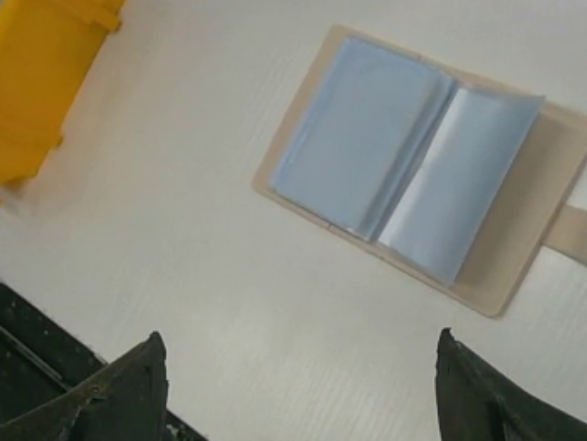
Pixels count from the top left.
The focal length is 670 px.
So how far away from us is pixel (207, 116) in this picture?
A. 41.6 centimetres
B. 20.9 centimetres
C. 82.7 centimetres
A.
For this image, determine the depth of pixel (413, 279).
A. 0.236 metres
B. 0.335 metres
B.
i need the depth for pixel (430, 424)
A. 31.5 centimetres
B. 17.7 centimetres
A.
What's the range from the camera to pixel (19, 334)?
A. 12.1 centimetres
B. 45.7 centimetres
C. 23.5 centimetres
B.
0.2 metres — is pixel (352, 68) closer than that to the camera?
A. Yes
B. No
B.
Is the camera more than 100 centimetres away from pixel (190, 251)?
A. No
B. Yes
A.
